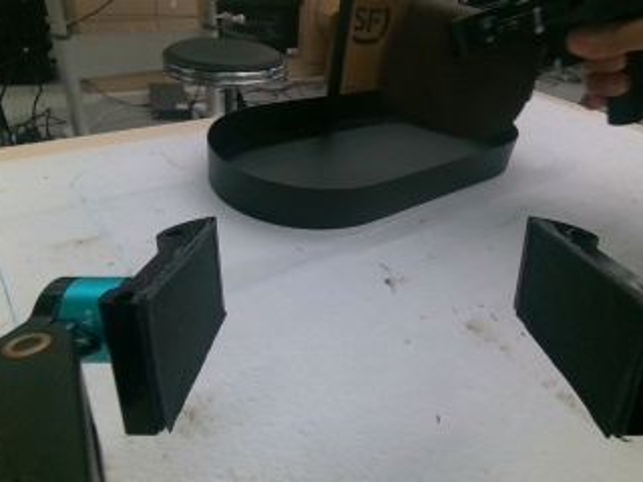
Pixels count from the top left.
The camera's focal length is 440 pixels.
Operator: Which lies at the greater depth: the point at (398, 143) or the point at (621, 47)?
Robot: The point at (398, 143)
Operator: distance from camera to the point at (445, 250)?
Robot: ~0.280 metres
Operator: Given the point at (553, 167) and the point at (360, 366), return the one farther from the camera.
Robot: The point at (553, 167)
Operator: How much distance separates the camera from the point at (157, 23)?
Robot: ~1.722 metres
